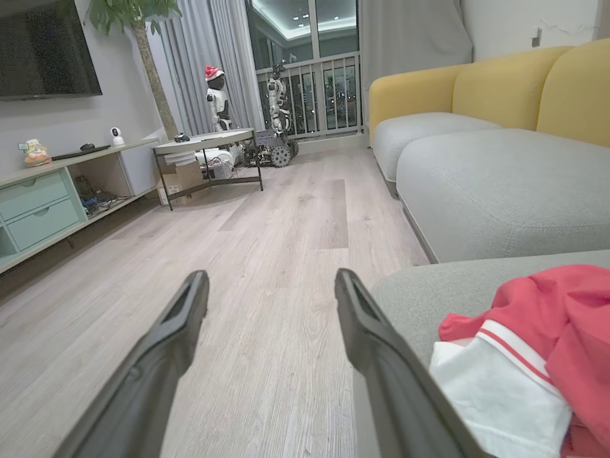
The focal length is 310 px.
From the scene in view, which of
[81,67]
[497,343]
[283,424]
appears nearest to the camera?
[497,343]

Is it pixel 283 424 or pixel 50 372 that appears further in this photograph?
pixel 50 372

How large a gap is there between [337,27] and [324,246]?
10.200 feet

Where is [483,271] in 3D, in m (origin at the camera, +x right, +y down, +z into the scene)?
(0.251, 0.061, 0.479)

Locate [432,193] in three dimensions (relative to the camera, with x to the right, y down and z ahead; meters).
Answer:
(0.400, -0.113, 1.056)

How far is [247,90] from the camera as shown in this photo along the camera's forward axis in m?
3.548

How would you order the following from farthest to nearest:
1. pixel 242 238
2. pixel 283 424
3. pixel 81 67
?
pixel 81 67, pixel 242 238, pixel 283 424

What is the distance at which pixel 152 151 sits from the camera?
7.597 feet

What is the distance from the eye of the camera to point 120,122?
247.0 cm

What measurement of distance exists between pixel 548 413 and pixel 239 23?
13.111 feet

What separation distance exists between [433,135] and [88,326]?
169.9cm

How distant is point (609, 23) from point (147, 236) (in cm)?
247.7

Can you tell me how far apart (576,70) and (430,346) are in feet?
4.684

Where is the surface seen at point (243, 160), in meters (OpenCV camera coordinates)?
(-0.681, -0.756, 3.469)

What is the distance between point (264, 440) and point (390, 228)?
3.560ft

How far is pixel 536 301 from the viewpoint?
276 millimetres

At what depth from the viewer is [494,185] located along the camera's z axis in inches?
32.64

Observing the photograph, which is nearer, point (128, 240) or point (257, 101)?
point (128, 240)

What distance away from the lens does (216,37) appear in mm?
3372

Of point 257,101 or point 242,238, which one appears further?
point 257,101

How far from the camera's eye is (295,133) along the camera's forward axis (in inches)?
153.10

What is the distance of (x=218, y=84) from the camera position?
3249 mm

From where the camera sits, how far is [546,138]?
3.841ft
